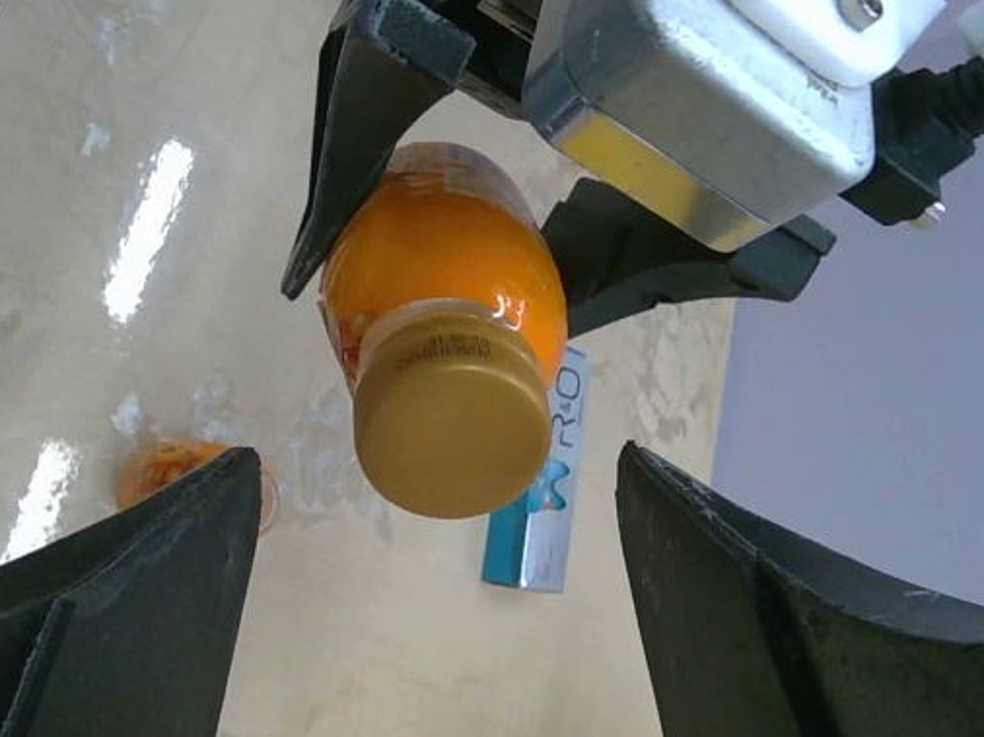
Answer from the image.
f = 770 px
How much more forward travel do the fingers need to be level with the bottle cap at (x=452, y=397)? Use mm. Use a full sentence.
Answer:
The bottle cap at (x=452, y=397) lies ahead of the gripper tips, along the gripper axis, by 8 millimetres.
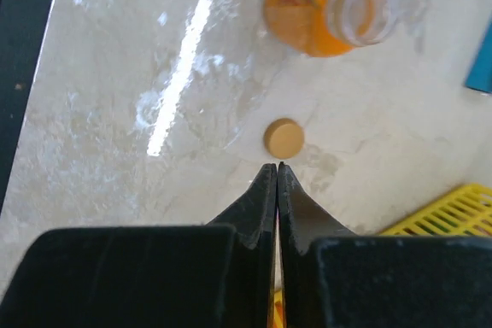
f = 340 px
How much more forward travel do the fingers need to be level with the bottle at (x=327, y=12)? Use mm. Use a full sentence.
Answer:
The bottle at (x=327, y=12) lies ahead of the gripper tips, along the gripper axis, by 109 millimetres.
